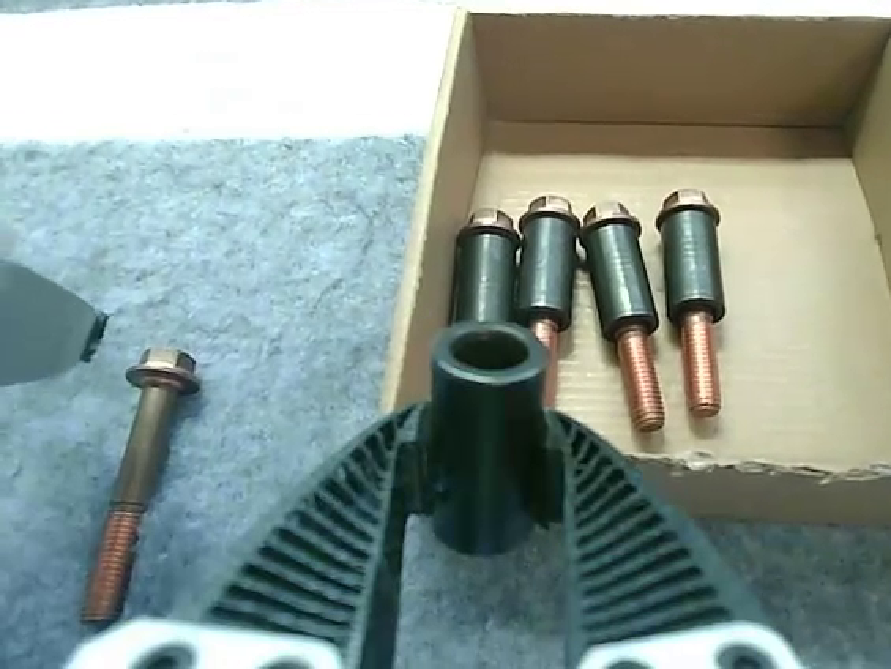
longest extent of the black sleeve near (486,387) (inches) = 1.5
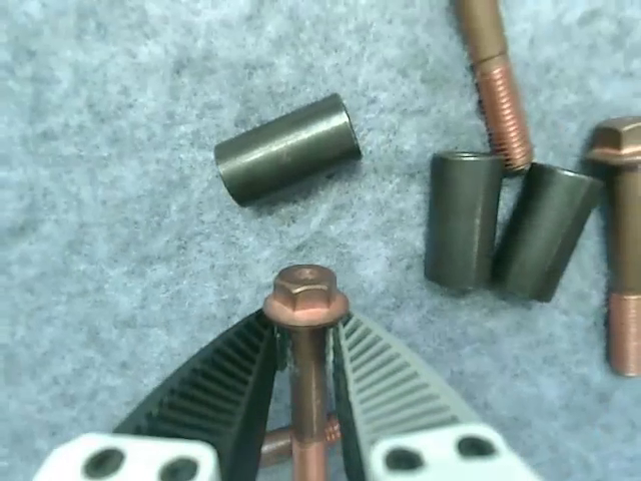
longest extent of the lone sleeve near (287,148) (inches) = 1.3
